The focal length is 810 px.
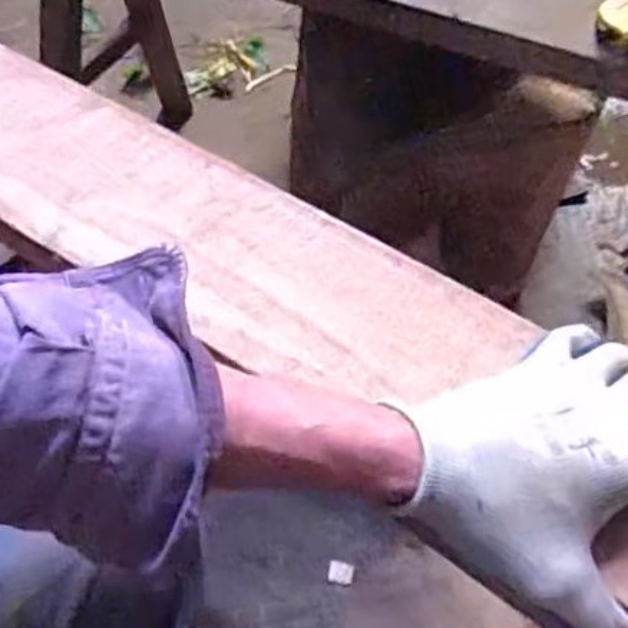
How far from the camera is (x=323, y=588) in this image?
0.878 meters

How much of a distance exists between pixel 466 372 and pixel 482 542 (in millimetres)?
119

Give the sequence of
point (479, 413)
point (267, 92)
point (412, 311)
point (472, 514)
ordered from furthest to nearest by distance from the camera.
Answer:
point (267, 92)
point (412, 311)
point (479, 413)
point (472, 514)

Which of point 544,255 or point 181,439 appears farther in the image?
point 544,255

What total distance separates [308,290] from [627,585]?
0.235 metres

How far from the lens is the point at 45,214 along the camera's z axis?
0.539 meters

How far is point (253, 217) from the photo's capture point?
1.748 feet

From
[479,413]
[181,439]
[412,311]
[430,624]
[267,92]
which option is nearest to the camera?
[181,439]

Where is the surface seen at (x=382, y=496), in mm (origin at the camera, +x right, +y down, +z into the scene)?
(30, 81, 362)

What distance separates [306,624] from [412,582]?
0.121 m

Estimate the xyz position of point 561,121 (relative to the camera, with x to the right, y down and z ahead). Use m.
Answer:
(0.253, -0.198, 0.820)

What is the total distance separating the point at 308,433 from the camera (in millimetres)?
345

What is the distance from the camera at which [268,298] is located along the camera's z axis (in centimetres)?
49.3

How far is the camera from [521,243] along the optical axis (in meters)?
0.958

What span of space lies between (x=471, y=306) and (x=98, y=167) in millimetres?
281

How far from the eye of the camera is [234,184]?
1.806 feet

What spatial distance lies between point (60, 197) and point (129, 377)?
280 mm

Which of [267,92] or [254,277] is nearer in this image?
[254,277]

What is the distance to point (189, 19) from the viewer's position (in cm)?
142.1

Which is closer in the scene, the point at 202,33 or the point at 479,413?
the point at 479,413

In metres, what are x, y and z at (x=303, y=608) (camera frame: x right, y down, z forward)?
(-0.011, 0.310, 0.867)

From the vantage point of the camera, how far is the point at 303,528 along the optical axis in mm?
905

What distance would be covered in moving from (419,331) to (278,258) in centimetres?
10.1
